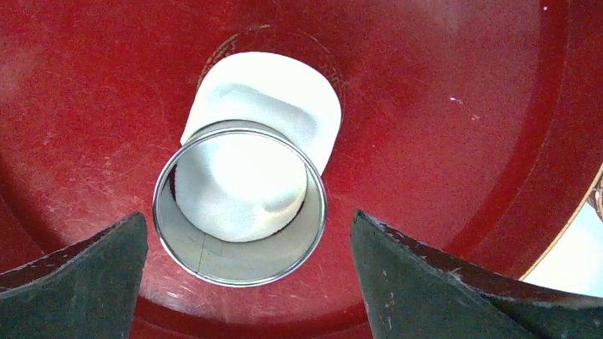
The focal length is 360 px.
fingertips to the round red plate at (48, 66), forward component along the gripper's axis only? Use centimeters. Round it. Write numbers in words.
six centimetres

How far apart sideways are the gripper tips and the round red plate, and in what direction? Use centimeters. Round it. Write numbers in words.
left by nine centimetres

